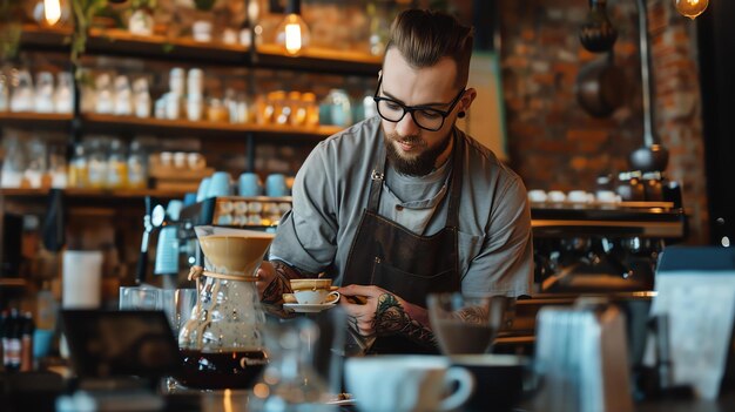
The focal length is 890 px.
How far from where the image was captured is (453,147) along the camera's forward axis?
2566 mm

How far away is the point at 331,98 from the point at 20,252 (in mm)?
1957

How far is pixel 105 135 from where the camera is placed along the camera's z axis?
5.14 meters

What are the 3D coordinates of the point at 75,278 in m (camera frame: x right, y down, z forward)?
(-1.57, 0.39, 4.79)

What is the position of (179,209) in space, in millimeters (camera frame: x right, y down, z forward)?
(-872, 16, 4125)

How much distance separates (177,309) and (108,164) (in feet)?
10.8

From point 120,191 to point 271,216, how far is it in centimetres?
138

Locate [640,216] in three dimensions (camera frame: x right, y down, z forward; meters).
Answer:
(1.30, 0.05, 4.24)

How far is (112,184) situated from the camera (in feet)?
16.0

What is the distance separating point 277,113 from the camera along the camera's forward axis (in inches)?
205

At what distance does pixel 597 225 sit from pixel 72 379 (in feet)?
10.8

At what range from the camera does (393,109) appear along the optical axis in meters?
2.25

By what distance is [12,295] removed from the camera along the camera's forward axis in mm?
4785

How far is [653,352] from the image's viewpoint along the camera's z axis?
1293 mm

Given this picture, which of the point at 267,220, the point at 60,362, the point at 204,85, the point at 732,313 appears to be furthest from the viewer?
the point at 204,85

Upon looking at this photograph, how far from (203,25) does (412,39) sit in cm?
313

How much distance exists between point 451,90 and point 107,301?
3.35 m

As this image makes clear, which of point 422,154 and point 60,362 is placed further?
point 60,362

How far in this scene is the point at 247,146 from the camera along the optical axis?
536cm

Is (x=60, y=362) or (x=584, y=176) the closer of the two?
(x=60, y=362)

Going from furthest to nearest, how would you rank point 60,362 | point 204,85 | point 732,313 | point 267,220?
point 204,85, point 60,362, point 267,220, point 732,313

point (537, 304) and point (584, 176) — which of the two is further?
point (584, 176)

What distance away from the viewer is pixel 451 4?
5.89 m
